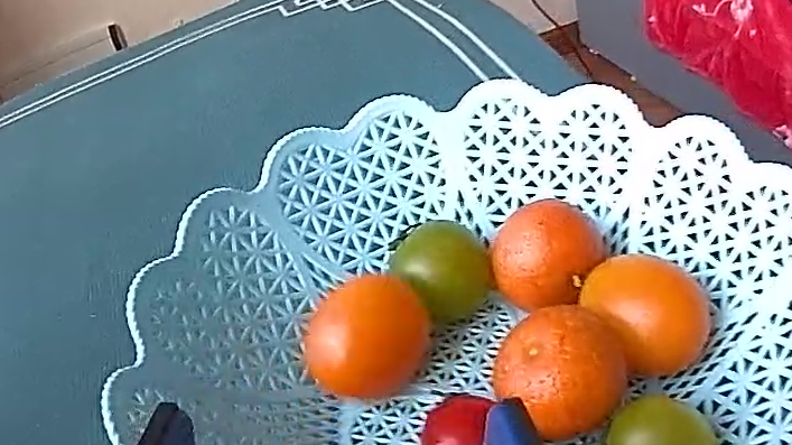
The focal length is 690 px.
the orange physical width - 40 mm.
depth order the light-blue lattice basket vs the orange - farther - The light-blue lattice basket.
